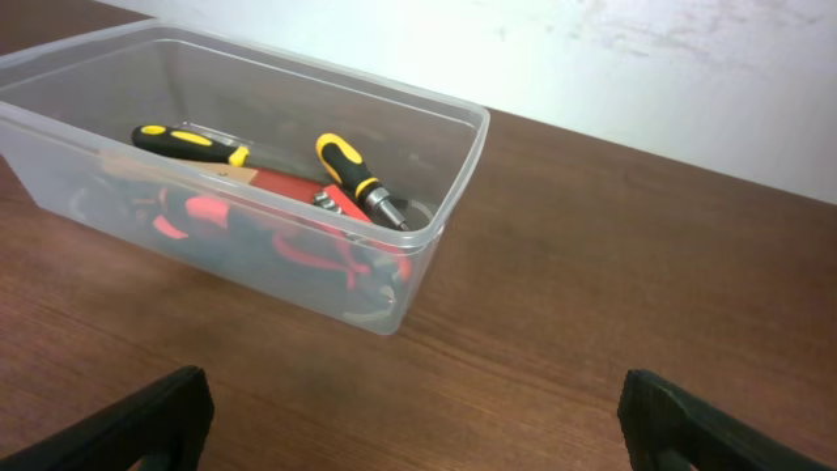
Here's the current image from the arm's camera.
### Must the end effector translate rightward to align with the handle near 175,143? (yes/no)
no

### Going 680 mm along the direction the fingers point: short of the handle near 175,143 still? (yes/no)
no

